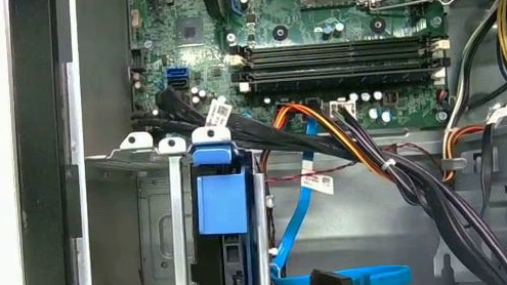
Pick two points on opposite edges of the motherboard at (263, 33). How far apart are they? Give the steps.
Physical size ≈ 24.4 cm
Edges: (130, 33), (445, 33)
Apparent size = 445 - 130 = 315 px
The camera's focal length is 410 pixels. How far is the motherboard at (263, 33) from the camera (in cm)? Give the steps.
Depth = focal length * physical size / apparent size = 410 * 24.4 / 315 = 31.8 cm
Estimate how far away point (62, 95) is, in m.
0.174
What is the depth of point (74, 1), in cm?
17.6
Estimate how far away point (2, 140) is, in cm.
35.8
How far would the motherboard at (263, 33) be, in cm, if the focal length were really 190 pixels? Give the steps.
Depth = focal length * physical size / apparent size = 190 * 24.4 / 315 = 14.7 cm
